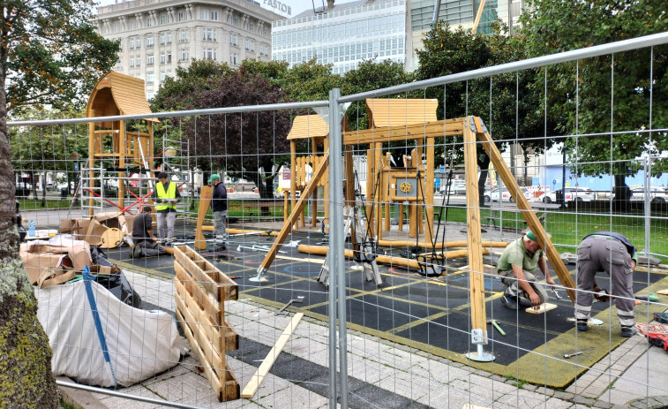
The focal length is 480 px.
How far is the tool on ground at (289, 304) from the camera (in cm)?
610.2
